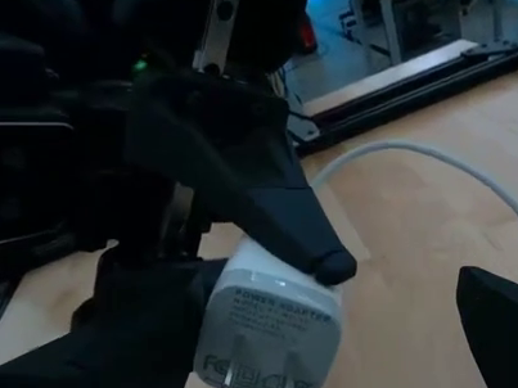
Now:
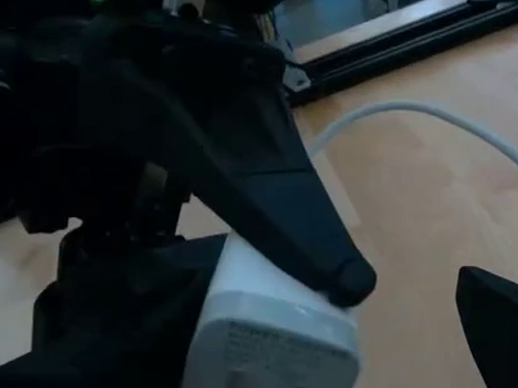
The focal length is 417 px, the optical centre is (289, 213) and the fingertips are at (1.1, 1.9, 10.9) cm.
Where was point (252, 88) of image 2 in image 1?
[261, 127]
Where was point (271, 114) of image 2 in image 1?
[275, 146]
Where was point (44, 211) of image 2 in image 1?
[89, 230]
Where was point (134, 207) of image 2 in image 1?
[162, 229]
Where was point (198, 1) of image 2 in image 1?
[220, 62]
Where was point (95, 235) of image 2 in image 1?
[128, 254]
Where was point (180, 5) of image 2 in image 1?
[205, 65]
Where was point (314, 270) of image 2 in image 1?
[304, 255]
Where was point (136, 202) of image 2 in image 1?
[164, 224]
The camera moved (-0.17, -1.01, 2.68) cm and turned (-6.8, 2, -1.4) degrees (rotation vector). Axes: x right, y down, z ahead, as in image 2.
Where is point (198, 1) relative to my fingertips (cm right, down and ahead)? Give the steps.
Match in image 1: (220, 62)
Lens distortion: small
With the camera's turn undone = (220, 62) rotated by (6.8, -2, 1.4) degrees = (205, 0)
Parallax in x = 205 − 198 = 7 px, too small to triangulate
Depth ≈ 11.4 cm
Right of the camera = (x − centre x) × depth ÷ focal length = (198 − 289) × 11.4 ÷ 417 = -2.5 cm
Down from the camera = (y − centre y) × depth ÷ focal length = (1 − 213) × 11.4 ÷ 417 = -5.8 cm
From the fingertips = (right, down, depth) − fingertips = (-2.5, -5.8, 11.4) − (1.1, 1.9, 10.9) = (-3.6, -7.7, 0.5) cm
Would the fingertips close on that exact spot? no
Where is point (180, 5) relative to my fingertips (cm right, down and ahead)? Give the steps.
Match in image 1: (205, 65)
Lens distortion: small
With the camera's turn undone = (205, 65) rotated by (6.8, -2, 1.4) degrees = (189, 3)
Parallax in x = 189 − 180 = 9 px, too small to triangulate
Depth ≈ 11.1 cm
Right of the camera = (x − centre x) × depth ÷ focal length = (180 − 289) × 11.1 ÷ 417 = -2.9 cm
Down from the camera = (y − centre y) × depth ÷ focal length = (5 − 213) × 11.1 ÷ 417 = -5.5 cm
From the fingertips = (right, down, depth) − fingertips = (-2.9, -5.5, 11.1) − (1.1, 1.9, 10.9) = (-4.0, -7.4, 0.2) cm
Would the fingertips close on that exact spot? no
